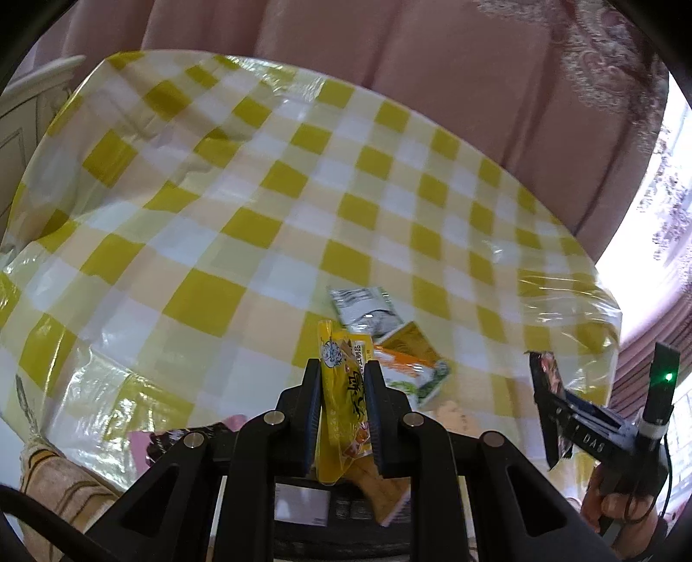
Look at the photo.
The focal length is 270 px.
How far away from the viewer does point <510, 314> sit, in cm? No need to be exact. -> Roughly 37 cm
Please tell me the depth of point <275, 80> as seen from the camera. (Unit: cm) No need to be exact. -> Roughly 35 cm
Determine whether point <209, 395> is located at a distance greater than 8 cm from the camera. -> Yes
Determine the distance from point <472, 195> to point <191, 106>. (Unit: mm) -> Roughly 483 mm
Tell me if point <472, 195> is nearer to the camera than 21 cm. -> No
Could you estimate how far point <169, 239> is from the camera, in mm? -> Roughly 221 mm
